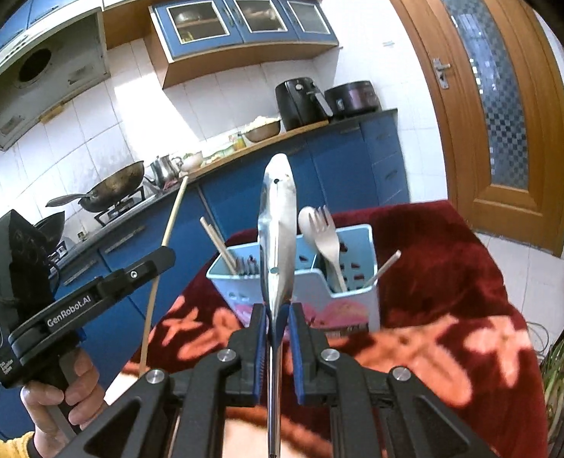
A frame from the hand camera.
For my depth test, please say which of the dark cooker pot at x=353, y=98 and the dark wok at x=115, y=184 is the farther object.
=> dark cooker pot
Is the spot at x=128, y=329 nearer to the camera than the black air fryer at x=299, y=101, or the other way round?
=> spot at x=128, y=329
Need depth of the blue kitchen cabinets at x=355, y=164 from the camera. Report lengths in centimeters.
=> 108.7
What distance separates the black air fryer at x=299, y=101 from the dark wok at x=115, y=184 (centimeters)?
=> 92.7
Depth estimate for the spot at x=121, y=157, please. Report lengths in centimeters.
=> 93.4
What's the distance from my viewpoint to the spot at x=323, y=192 (centimeters)?
=> 99.9
Determine whether the spot at x=450, y=244 or the spot at x=183, y=229 is closer to the camera.
=> spot at x=450, y=244
